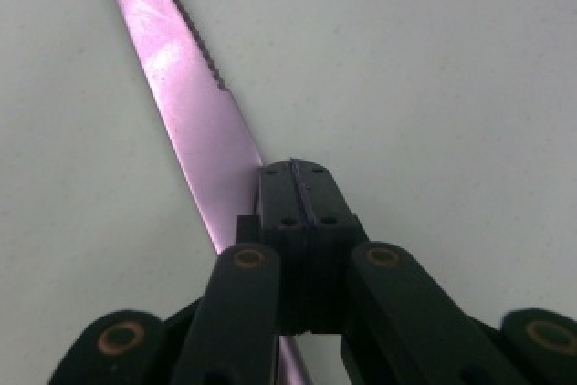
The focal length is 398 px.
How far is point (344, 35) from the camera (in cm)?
12.2
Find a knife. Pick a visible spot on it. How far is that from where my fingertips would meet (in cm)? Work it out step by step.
Where the fingertips would meet: at (293, 192), depth ≈ 11.4 cm
Knife: at (183, 84), depth ≈ 11.6 cm
Ahead = object depth - fingertip depth = 11.6 - 11.4 = 0.2 cm
Right of the fingertips ≈ -3.2 cm
Down from the fingertips ≈ -3.1 cm
Straight-line distance = √(ahead² + right² + down²) = √(0.2² + (-3.2)² + (-3.1)²) = 4.5 cm
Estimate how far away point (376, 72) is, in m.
0.12
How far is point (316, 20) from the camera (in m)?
0.12
